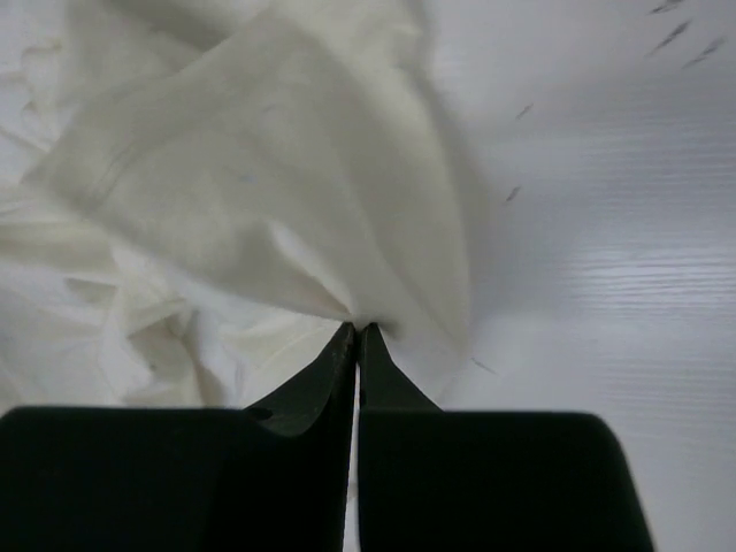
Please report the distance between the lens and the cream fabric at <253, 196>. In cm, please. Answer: 20.8 centimetres
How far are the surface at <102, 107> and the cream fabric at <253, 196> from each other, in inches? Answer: 3.6 inches
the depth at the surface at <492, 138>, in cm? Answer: 19.5 centimetres
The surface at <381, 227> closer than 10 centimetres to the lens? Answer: no
